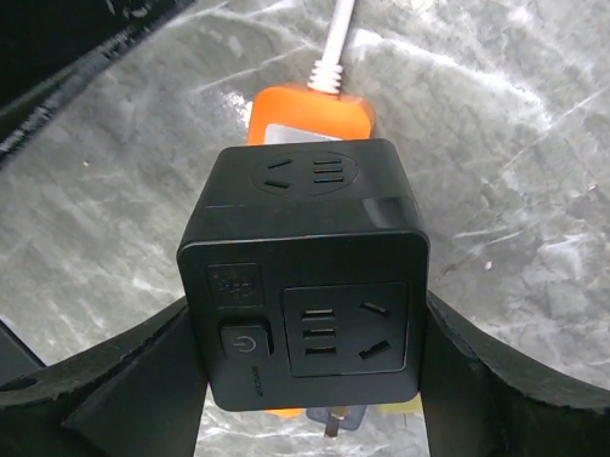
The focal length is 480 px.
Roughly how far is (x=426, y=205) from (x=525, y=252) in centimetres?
5.4

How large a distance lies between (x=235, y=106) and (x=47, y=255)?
141mm

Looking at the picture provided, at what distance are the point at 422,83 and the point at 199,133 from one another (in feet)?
0.351

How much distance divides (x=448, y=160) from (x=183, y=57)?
0.130 meters

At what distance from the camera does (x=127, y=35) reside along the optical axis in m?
0.101

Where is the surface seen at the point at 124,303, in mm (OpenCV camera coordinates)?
(-102, 43, 274)

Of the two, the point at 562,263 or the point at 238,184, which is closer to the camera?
the point at 238,184

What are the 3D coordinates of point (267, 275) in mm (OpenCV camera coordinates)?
(-9, 11, 113)

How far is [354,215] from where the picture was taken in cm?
11.4

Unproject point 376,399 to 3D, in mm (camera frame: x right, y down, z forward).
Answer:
(20, 48, 132)

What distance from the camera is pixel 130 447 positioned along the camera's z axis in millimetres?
86

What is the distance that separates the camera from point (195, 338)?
0.125 meters

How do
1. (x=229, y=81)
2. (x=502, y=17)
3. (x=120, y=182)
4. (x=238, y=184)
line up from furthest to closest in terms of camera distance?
1. (x=120, y=182)
2. (x=229, y=81)
3. (x=502, y=17)
4. (x=238, y=184)

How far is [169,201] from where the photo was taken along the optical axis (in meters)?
0.248

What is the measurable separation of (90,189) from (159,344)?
179 millimetres

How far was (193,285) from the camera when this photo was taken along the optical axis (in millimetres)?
115

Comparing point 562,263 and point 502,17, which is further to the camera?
point 562,263

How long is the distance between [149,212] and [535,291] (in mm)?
200

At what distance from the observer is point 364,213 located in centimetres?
11.4

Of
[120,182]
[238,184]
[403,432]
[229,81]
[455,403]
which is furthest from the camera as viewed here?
[403,432]

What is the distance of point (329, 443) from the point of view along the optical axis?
0.927 feet

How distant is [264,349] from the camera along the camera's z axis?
0.405 ft

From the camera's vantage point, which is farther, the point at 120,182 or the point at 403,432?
the point at 403,432
